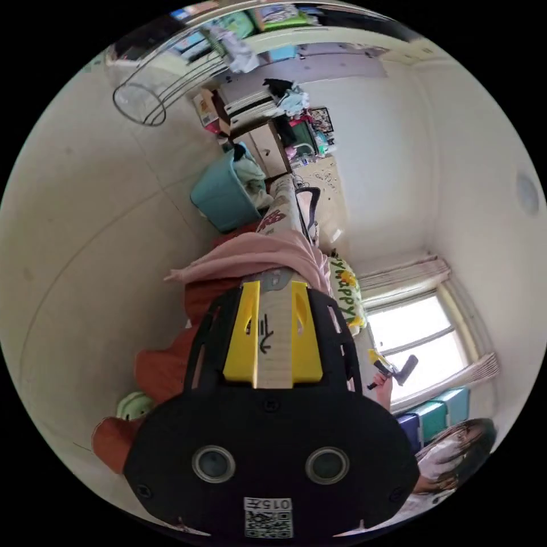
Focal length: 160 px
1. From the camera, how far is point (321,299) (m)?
Depth: 0.103 m.
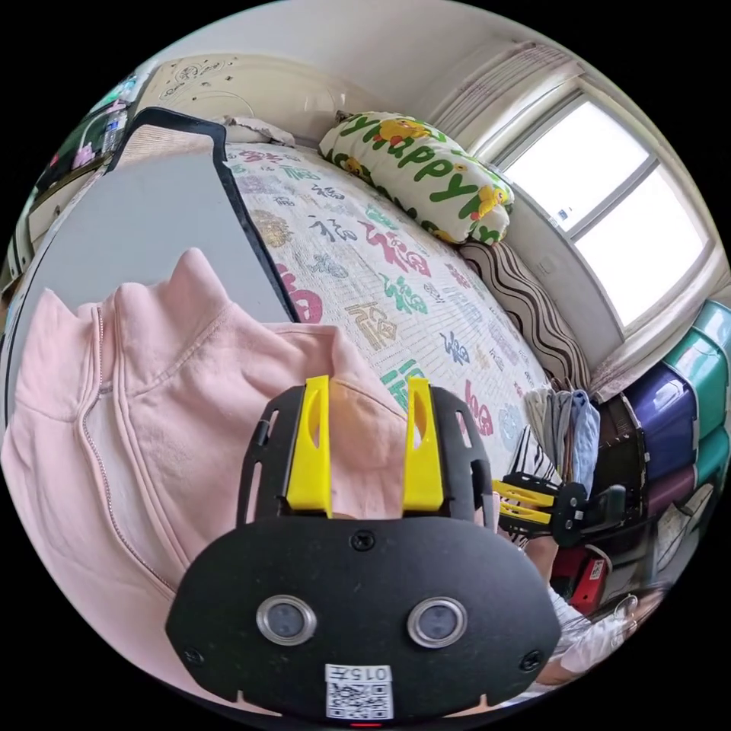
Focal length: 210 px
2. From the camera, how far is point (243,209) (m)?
Depth: 0.321 m.
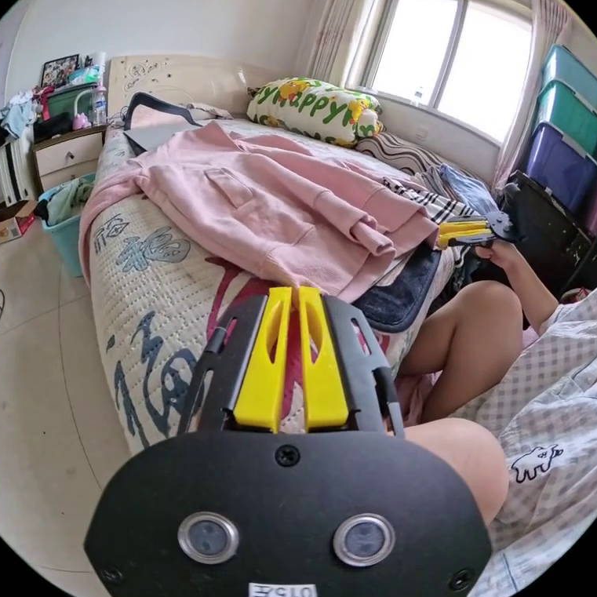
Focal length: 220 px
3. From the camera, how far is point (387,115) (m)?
Depth: 1.450 m.
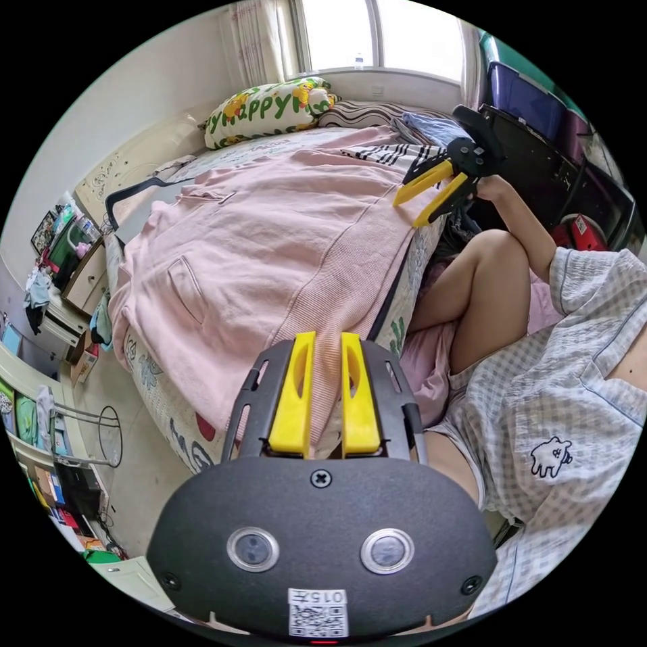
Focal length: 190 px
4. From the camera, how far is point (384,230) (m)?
Depth: 0.263 m.
